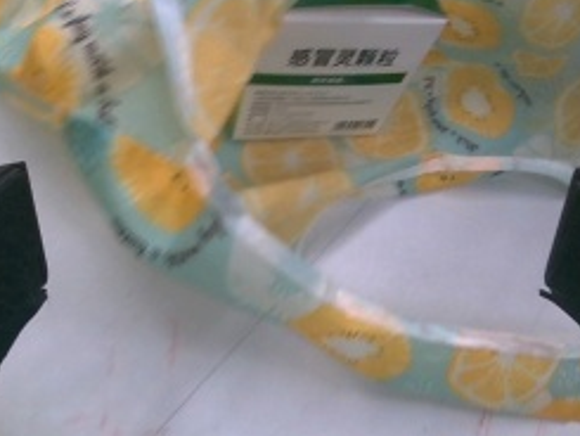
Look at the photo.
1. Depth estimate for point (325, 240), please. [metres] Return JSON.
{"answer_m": 0.23}
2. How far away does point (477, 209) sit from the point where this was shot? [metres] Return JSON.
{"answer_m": 0.26}
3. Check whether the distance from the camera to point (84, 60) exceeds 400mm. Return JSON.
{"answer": false}
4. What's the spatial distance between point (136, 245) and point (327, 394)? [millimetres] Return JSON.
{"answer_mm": 98}
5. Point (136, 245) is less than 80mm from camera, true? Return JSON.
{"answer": false}
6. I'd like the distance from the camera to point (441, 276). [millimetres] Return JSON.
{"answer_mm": 236}
